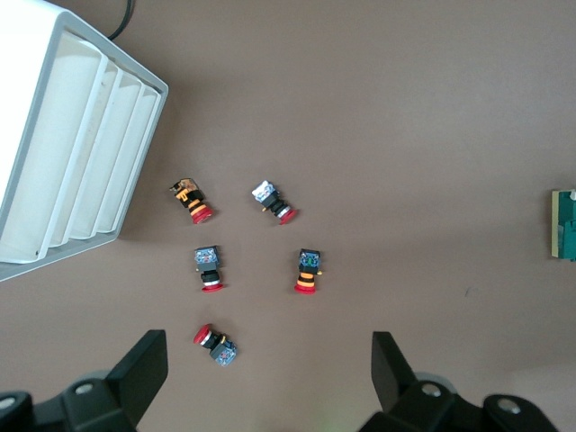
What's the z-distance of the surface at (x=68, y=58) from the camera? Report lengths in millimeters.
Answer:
about 348mm
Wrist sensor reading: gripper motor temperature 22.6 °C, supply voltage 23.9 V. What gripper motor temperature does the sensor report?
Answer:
22.6 °C
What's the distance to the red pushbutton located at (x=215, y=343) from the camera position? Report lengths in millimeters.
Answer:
about 635mm
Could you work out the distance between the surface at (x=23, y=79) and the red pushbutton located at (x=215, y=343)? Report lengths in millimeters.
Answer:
about 487mm
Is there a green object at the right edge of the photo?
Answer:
Yes, a green object is partly visible at the right edge.
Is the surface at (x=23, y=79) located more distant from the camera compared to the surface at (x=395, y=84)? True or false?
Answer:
false
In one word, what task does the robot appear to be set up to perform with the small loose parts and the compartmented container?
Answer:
Sorting
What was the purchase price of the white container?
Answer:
The photo cannot show that.
